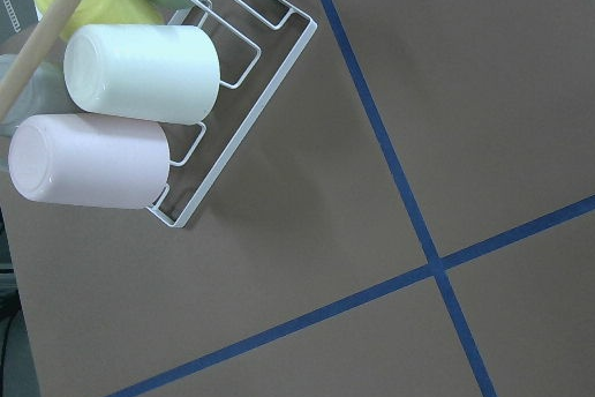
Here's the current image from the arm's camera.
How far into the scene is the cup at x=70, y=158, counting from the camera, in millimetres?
353 mm
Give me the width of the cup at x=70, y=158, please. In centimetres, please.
6.4 cm
